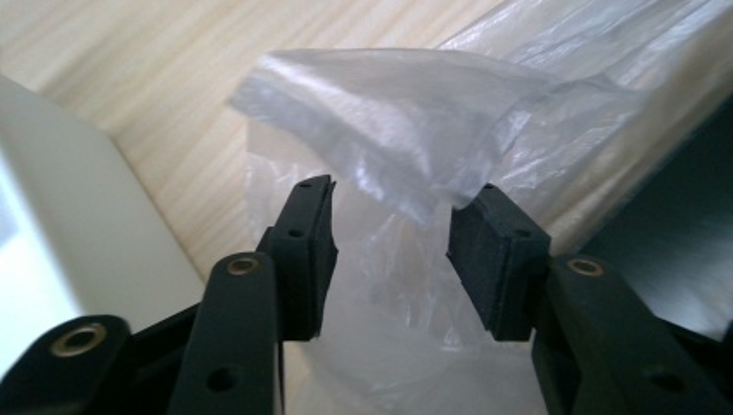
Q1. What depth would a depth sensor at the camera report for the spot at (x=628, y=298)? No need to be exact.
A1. Approximately 6 centimeters.

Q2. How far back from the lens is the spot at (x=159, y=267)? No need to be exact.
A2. Approximately 15 centimeters.

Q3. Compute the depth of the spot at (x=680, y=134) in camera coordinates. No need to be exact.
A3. Approximately 15 centimeters.

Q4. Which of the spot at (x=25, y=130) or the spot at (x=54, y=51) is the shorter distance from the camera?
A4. The spot at (x=25, y=130).

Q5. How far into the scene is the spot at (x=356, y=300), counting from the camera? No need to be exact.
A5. Approximately 16 centimeters.

